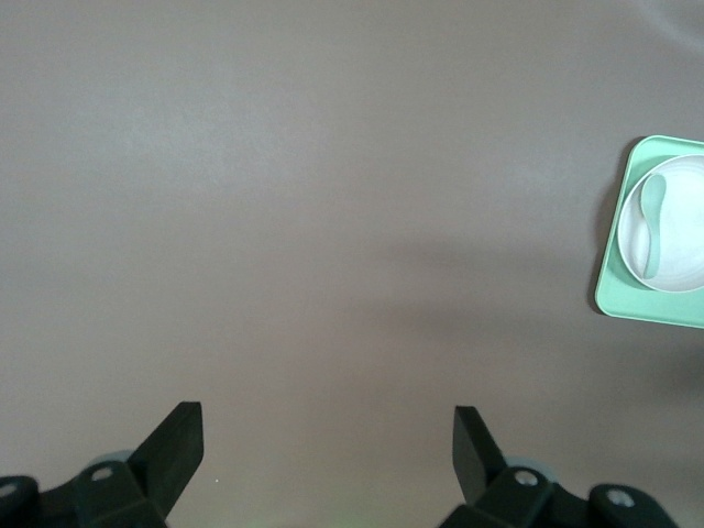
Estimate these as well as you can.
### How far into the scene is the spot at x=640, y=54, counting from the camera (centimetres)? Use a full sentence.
The spot at x=640, y=54 has a depth from the camera of 58.4 cm.

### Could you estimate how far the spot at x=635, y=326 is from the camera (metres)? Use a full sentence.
From the lens, the spot at x=635, y=326 is about 0.652 m away.

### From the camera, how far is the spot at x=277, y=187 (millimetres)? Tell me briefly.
The depth of the spot at x=277, y=187 is 594 mm.

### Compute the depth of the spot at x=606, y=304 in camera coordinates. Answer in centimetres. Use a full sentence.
From where the picture was taken, the spot at x=606, y=304 is about 63.9 cm away.

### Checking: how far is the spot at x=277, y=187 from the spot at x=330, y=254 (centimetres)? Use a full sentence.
A straight line from the spot at x=277, y=187 to the spot at x=330, y=254 would be 11.9 cm long.

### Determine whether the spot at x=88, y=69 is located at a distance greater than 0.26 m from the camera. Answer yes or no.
yes

